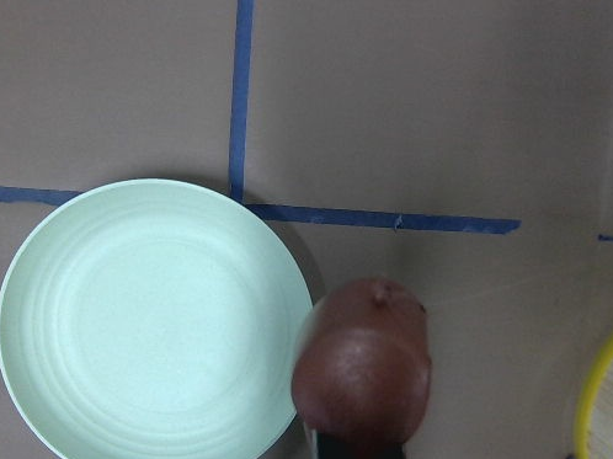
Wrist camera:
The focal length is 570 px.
Work out how far the point at (x=361, y=132) is from the camera's viewpoint. A rough figure will do.

37 cm

Estimate the camera's range to the point at (x=182, y=85). A rough figure will do.

37 cm

I'd like the distance from the camera to the point at (x=442, y=227). A rough figure will do.

38 cm

Distance, the point at (x=361, y=132) to the point at (x=169, y=204)? A rough figure will do.

13 cm

distance the point at (x=446, y=254) and the point at (x=182, y=85)
A rough figure will do.

20 cm

What's the camera's distance to the point at (x=446, y=254)? A rough figure will do.

38 cm

Depth to the point at (x=337, y=4), please. A rough figure will do.

36 cm

